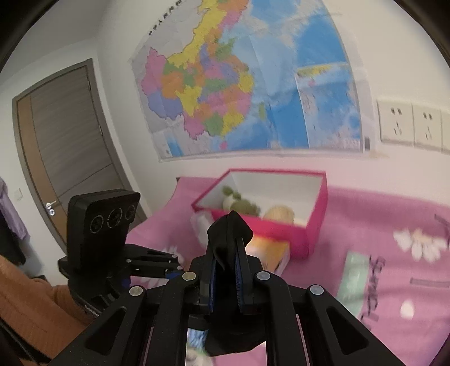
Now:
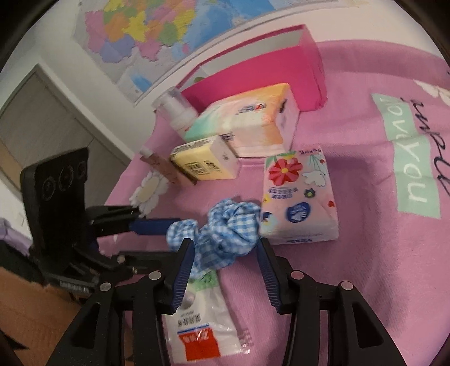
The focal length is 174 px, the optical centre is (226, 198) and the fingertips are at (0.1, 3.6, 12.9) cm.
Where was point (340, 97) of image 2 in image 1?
[324, 249]
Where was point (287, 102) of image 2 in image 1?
[283, 258]
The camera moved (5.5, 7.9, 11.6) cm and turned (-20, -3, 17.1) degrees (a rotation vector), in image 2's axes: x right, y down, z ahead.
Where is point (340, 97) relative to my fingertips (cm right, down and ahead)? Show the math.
Match in image 1: (324, 249)
Lens distortion: too large to triangulate
Depth by eye ~ 17.1 cm
Right of the camera ~ 15.8 cm
Down from the camera ~ -13.9 cm
From the fingertips = (right, down, depth) - fingertips = (15.8, -13.9, 17.1) - (0.1, 3.6, 12.9) = (15.7, -17.5, 4.2) cm
Would the fingertips close on that exact spot? no
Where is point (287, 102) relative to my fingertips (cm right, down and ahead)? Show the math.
Match in image 1: (283, 258)
Lens distortion: too large to triangulate
Depth by eye ~ 16.3 cm
Right of the camera ~ 6.8 cm
Down from the camera ~ -10.7 cm
From the fingertips = (right, down, depth) - fingertips = (6.8, -10.7, 16.3) - (0.1, 3.6, 12.9) = (6.7, -14.3, 3.4) cm
Would the fingertips close on that exact spot? no
